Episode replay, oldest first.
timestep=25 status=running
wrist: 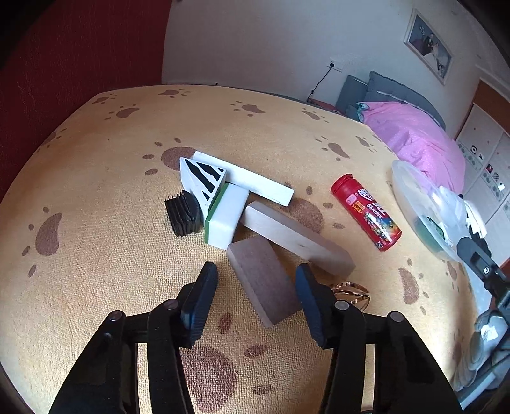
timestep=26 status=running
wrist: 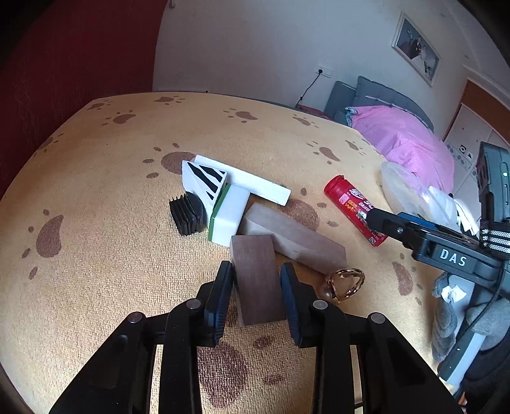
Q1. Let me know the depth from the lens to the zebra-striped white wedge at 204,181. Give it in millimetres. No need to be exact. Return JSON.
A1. {"estimate_mm": 141}

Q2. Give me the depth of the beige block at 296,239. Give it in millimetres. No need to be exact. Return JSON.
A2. {"estimate_mm": 142}

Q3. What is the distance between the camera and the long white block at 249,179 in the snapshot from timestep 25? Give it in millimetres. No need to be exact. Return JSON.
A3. {"estimate_mm": 153}

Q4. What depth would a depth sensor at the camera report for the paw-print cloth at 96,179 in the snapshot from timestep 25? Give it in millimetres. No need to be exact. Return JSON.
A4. {"estimate_mm": 144}

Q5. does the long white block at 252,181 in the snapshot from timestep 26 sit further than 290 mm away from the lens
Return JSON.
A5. {"estimate": false}

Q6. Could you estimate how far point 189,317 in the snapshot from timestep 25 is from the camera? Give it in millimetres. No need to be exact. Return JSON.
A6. {"estimate_mm": 70}

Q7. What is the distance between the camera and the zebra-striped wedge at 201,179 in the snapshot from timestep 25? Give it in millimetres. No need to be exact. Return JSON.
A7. {"estimate_mm": 134}

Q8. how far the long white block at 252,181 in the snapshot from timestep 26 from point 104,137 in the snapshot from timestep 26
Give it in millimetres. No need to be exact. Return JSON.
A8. {"estimate_mm": 222}

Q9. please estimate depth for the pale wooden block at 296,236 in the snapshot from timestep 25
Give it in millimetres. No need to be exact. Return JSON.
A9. {"estimate_mm": 128}

